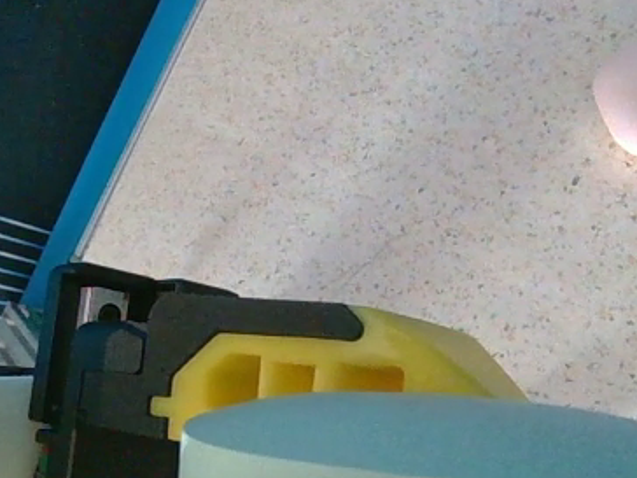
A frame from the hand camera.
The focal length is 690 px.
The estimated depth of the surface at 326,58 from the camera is 0.535 m.
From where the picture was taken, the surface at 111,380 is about 0.139 m away.
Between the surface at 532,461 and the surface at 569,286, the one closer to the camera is the surface at 532,461.
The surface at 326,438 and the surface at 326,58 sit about 0.485 m from each other.
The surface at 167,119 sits 0.637 m from the camera.
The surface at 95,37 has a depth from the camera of 0.679 m.
